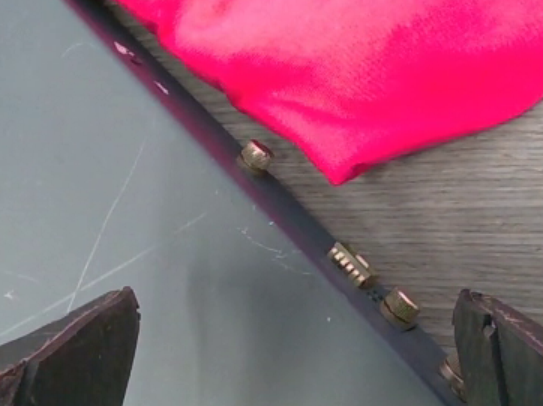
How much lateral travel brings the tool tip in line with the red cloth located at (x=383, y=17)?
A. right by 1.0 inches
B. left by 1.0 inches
A
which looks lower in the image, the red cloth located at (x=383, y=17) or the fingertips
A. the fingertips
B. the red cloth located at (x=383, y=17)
A
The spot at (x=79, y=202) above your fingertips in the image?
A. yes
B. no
A
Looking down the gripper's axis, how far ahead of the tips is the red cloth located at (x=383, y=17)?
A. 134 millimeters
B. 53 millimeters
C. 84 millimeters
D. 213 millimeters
C
